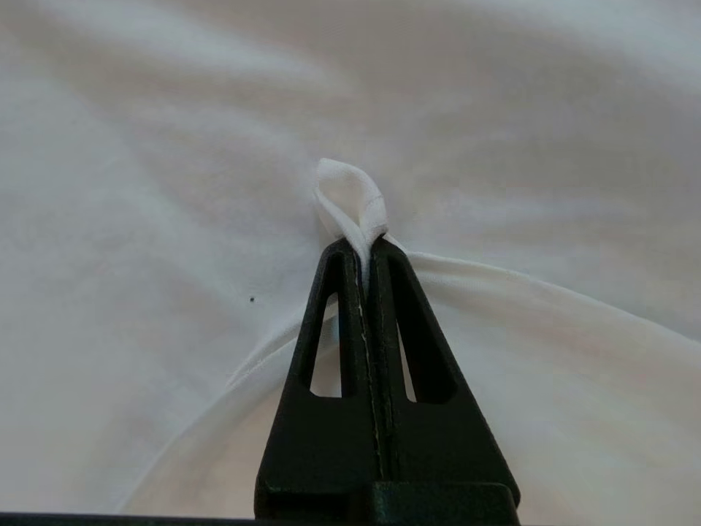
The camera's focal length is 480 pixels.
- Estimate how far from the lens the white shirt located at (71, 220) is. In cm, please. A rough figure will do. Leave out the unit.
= 13
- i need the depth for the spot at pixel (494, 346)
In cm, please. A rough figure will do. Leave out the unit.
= 13
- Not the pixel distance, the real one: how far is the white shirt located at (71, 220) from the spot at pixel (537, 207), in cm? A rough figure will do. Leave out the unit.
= 13
